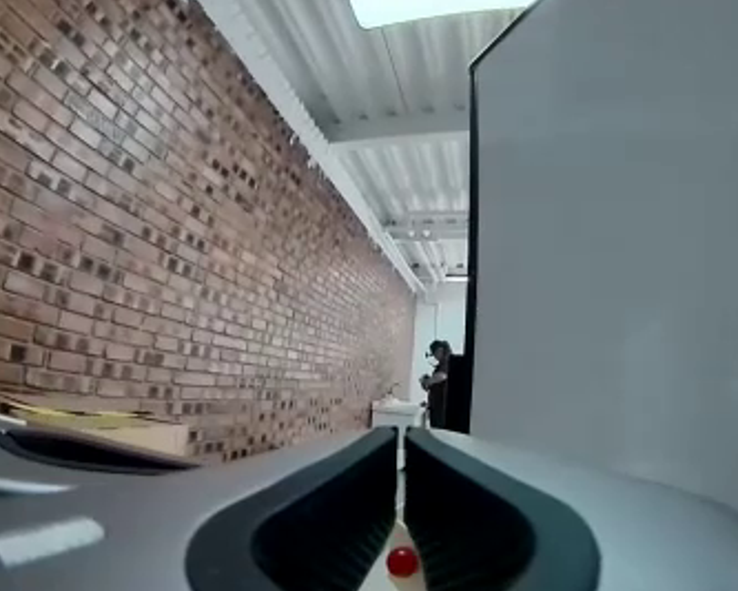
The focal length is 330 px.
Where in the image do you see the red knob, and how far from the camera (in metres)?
[400, 563], 0.285 metres

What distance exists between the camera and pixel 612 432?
239mm

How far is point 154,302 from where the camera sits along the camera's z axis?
1.189 metres

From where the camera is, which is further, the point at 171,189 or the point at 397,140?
the point at 397,140

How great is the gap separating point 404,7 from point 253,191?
115.3cm

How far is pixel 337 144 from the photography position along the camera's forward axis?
97.44 inches

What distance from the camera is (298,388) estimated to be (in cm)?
218.5

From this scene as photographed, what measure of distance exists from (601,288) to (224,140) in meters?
1.664

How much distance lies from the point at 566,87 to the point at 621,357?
0.347 metres

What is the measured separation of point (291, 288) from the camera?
208.6 cm

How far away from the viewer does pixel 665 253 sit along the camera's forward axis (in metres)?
0.219

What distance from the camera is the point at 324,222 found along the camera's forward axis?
244.9cm

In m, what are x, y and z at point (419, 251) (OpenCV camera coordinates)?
(0.604, -0.529, 3.912)

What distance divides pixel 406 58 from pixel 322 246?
1428mm

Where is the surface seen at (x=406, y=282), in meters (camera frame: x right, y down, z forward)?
(0.490, -0.172, 4.336)

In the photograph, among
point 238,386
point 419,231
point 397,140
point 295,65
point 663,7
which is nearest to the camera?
point 663,7

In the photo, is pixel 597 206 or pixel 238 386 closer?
pixel 597 206

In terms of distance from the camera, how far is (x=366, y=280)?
3.317 m
